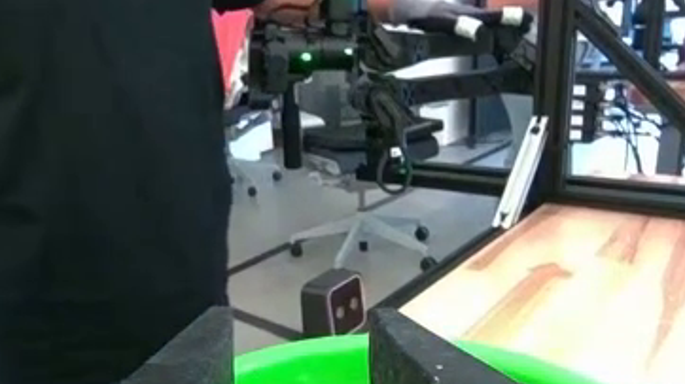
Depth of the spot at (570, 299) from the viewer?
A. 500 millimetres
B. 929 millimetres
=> A
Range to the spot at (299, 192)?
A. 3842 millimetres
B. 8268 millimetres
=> A
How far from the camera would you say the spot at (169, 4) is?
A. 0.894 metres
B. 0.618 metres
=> B
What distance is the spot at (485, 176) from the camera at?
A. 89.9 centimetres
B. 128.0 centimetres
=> A
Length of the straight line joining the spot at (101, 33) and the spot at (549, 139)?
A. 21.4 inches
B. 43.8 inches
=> A
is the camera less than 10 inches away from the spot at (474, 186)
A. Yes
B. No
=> B
